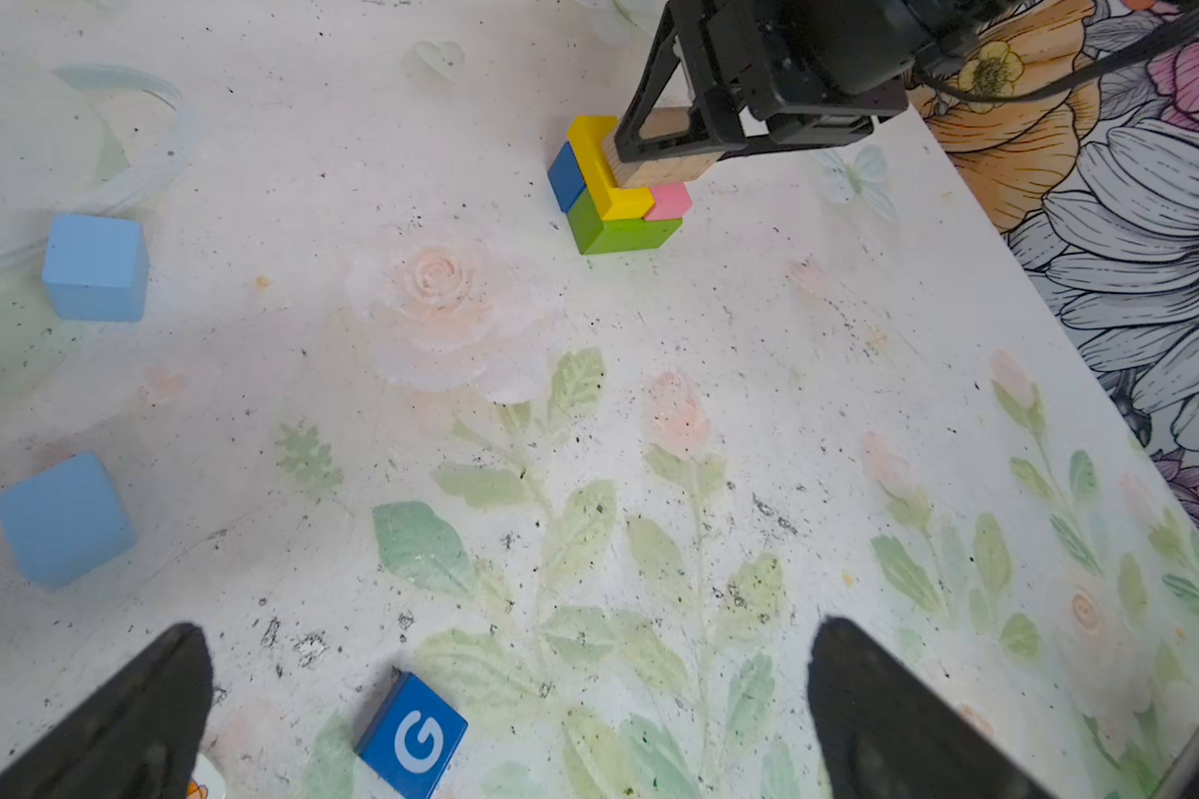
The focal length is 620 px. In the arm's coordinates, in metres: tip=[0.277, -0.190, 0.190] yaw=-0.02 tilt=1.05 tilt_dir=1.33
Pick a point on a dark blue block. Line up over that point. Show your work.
Dark blue block: pixel (411, 738)
Spot straight below the gripper: (343, 693)
Error right in the image ~ 0.024 m
Error up in the image ~ -0.014 m
Image right, in the arm's axes = (cos(yaw), sin(yaw)) = (cos(-0.02), sin(-0.02)) = (1.000, -0.020)
Image up, in the arm's axes = (-sin(yaw), cos(yaw)) = (0.020, 1.000)
Move = error right * image right + error up * image up = 0.024 * (1.000, -0.020) + (-0.014) * (0.020, 1.000) = (0.024, -0.014) m
Goal = tip + move = (0.277, -0.190) + (0.024, -0.014) = (0.301, -0.204) m
Length of the move = sqrt(0.024**2 + (-0.014)**2) = 0.028 m
Already lined up (within 0.02 m)? 0.028 >= 0.02, so no
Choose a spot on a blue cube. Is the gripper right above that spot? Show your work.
Blue cube: pixel (62, 518)
Spot straight below the gripper: (343, 693)
Error right in the image ~ -0.101 m
Error up in the image ~ 0.046 m
Image right, in the arm's axes = (cos(yaw), sin(yaw)) = (cos(-0.02), sin(-0.02)) = (1.000, -0.020)
Image up, in the arm's axes = (-sin(yaw), cos(yaw)) = (0.020, 1.000)
Move = error right * image right + error up * image up = -0.101 * (1.000, -0.020) + 0.046 * (0.020, 1.000) = (-0.100, 0.048) m
Goal = tip + move = (0.277, -0.190) + (-0.100, 0.048) = (0.177, -0.142) m
Length of the move = sqrt((-0.100)**2 + 0.048**2) = 0.111 m
Lined up (within 0.02 m)? 0.111 >= 0.02, so no
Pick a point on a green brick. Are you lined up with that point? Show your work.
Green brick: pixel (624, 235)
Spot straight below the gripper: (343, 693)
Error right in the image ~ 0.131 m
Error up in the image ~ 0.221 m
Image right, in the arm's axes = (cos(yaw), sin(yaw)) = (cos(-0.02), sin(-0.02)) = (1.000, -0.020)
Image up, in the arm's axes = (-sin(yaw), cos(yaw)) = (0.020, 1.000)
Move = error right * image right + error up * image up = 0.131 * (1.000, -0.020) + 0.221 * (0.020, 1.000) = (0.135, 0.218) m
Goal = tip + move = (0.277, -0.190) + (0.135, 0.218) = (0.412, 0.028) m
Length of the move = sqrt(0.135**2 + 0.218**2) = 0.256 m
Lined up (within 0.02 m)? 0.256 >= 0.02, so no
